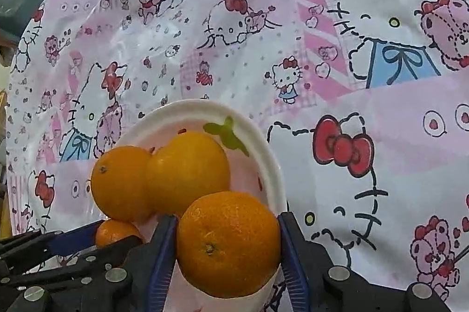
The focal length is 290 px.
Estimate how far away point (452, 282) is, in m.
0.105
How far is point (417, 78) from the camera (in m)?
0.145
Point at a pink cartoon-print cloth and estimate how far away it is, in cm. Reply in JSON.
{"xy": [405, 10], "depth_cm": 16.1}
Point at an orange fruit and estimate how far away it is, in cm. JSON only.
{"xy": [227, 232], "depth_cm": 10.5}
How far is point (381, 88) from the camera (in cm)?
15.8
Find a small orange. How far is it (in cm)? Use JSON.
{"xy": [118, 173], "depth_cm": 20.3}
